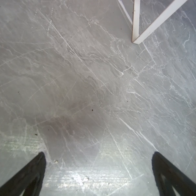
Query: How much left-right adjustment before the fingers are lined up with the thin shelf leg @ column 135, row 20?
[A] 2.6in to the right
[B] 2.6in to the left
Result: [A] 2.6in to the right
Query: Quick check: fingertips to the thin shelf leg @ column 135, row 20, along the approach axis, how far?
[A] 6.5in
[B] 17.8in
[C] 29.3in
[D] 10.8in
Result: [A] 6.5in
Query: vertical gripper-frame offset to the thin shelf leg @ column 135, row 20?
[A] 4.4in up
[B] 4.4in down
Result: [A] 4.4in up
